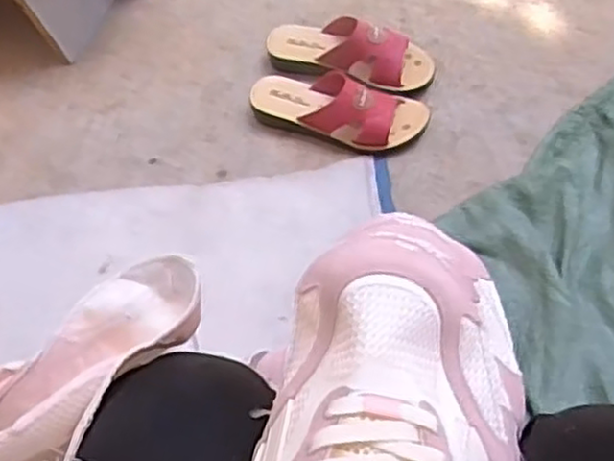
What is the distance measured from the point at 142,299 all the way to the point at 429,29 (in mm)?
736

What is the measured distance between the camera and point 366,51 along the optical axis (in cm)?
95.0

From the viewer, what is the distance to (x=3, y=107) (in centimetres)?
102.0

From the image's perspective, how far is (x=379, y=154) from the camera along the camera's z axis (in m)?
0.935

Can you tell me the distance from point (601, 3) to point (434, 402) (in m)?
0.916

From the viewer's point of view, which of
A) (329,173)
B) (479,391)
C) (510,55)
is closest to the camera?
(479,391)

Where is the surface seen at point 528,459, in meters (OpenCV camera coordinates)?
(0.109, 0.113, 0.362)

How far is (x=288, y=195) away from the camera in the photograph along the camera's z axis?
905 mm

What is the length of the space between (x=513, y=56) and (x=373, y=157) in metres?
0.263

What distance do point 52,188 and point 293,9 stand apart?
1.455 feet

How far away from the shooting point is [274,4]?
3.596 ft

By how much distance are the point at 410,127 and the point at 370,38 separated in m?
0.127

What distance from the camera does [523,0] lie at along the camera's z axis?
106.6 centimetres

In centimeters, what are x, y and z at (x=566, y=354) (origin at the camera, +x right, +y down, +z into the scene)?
(27.7, 13.2, 78.2)

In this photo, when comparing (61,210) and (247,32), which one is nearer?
(61,210)

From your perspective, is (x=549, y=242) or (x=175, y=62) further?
(x=175, y=62)

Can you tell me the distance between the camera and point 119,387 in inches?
14.96

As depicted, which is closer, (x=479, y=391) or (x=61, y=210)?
(x=479, y=391)

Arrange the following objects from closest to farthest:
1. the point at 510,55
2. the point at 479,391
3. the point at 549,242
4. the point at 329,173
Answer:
the point at 479,391 → the point at 549,242 → the point at 329,173 → the point at 510,55

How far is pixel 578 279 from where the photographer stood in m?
0.836

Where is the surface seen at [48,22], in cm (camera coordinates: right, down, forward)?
(-36.0, -28.9, 99.8)

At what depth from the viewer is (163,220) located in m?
0.897

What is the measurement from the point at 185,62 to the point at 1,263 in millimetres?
384
